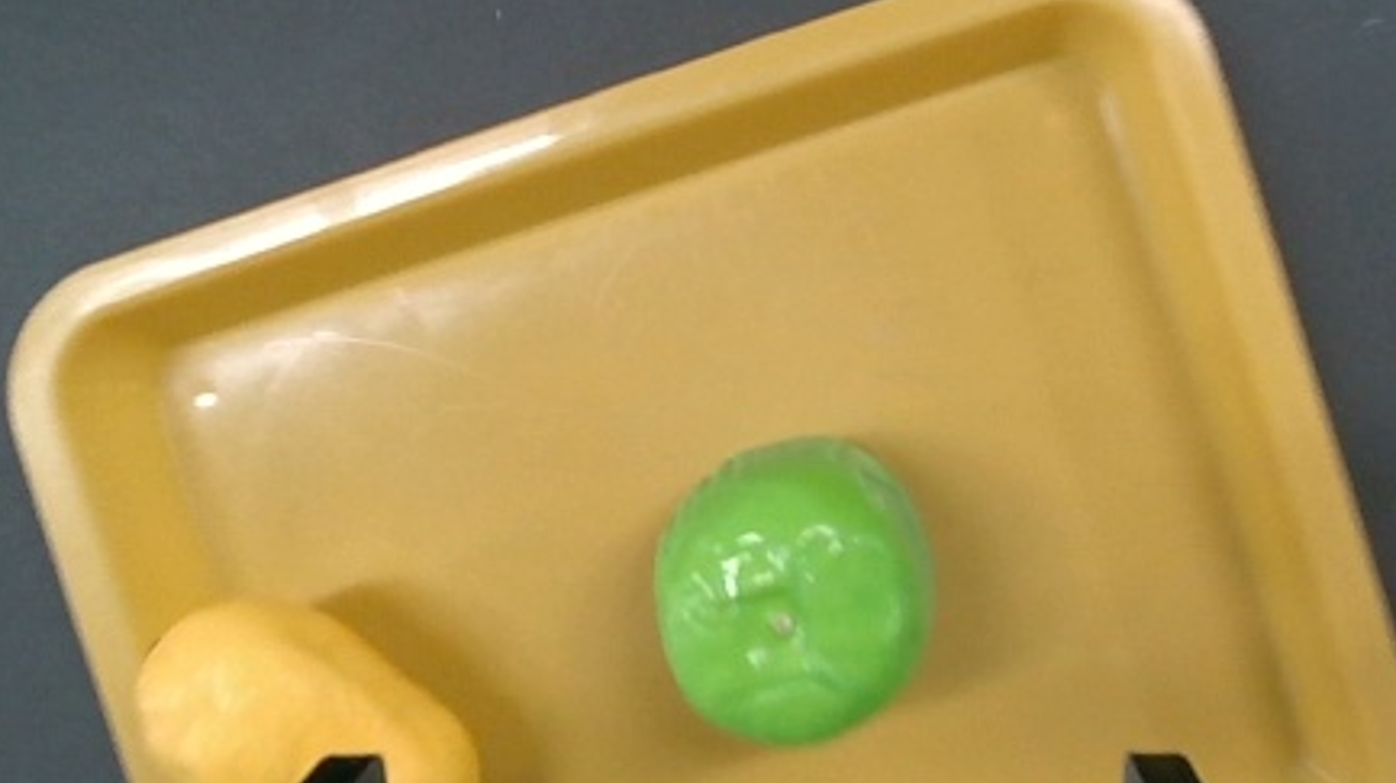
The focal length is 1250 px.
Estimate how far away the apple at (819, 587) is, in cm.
29.5
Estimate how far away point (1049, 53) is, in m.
0.343
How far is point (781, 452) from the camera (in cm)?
32.0
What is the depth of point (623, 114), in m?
0.328
